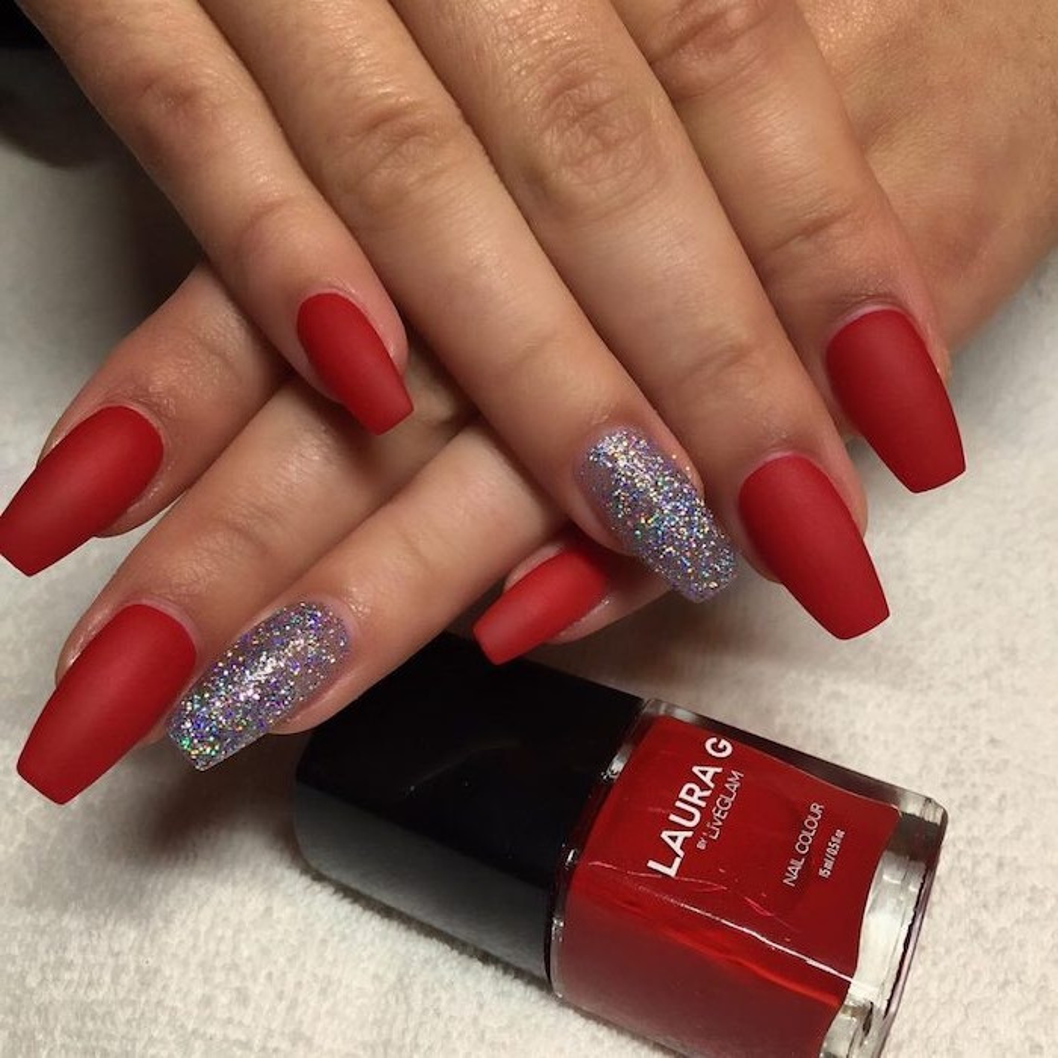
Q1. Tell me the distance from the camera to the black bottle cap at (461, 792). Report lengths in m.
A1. 0.19 m

